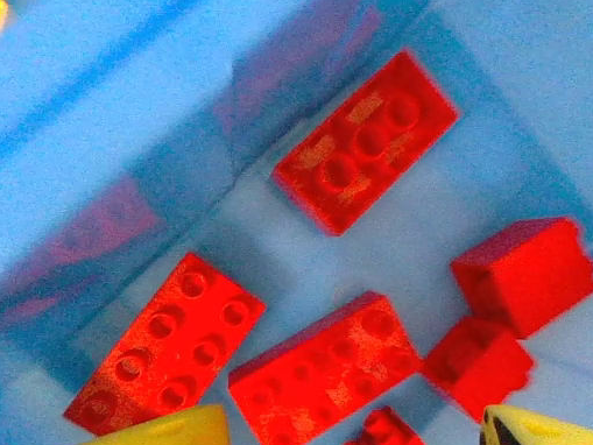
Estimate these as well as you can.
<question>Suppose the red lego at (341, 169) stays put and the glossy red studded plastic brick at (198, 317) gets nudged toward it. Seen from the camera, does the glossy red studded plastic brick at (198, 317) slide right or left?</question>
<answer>right</answer>
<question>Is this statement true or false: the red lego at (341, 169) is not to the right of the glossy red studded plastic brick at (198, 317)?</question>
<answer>false</answer>
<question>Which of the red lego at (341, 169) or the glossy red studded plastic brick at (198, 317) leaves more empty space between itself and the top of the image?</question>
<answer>the glossy red studded plastic brick</answer>
